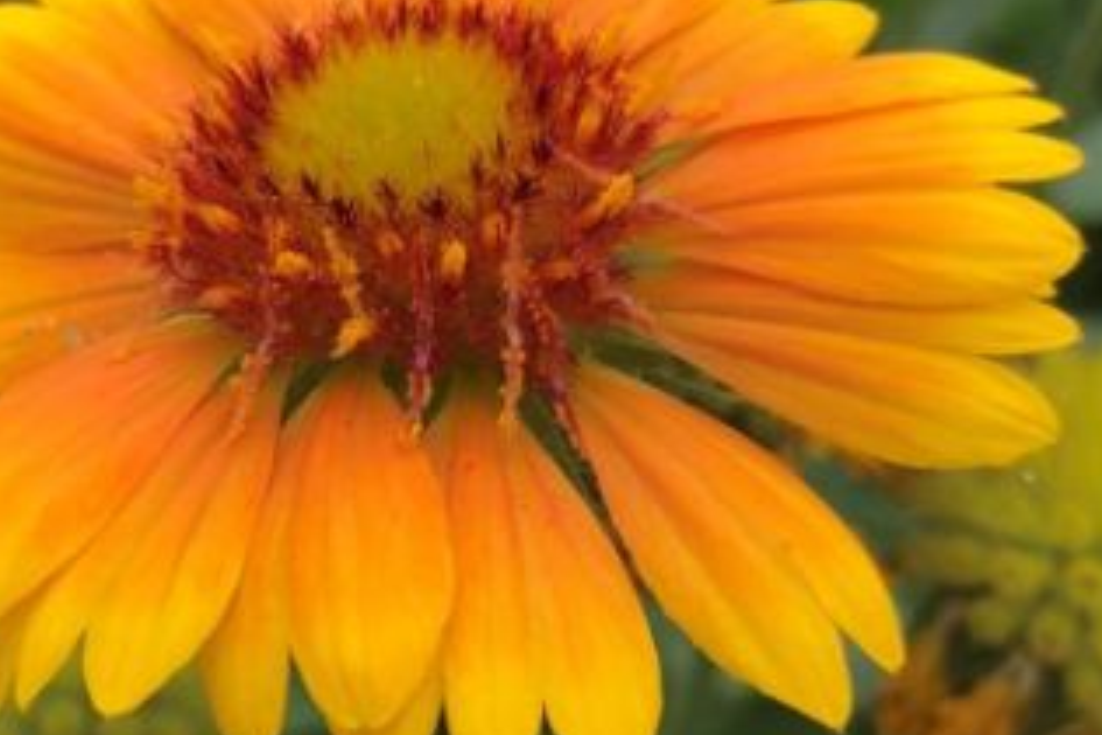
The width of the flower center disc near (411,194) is 3.0 cm.
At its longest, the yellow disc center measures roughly 1.6 cm.
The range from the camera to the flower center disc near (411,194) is 22.3 cm.
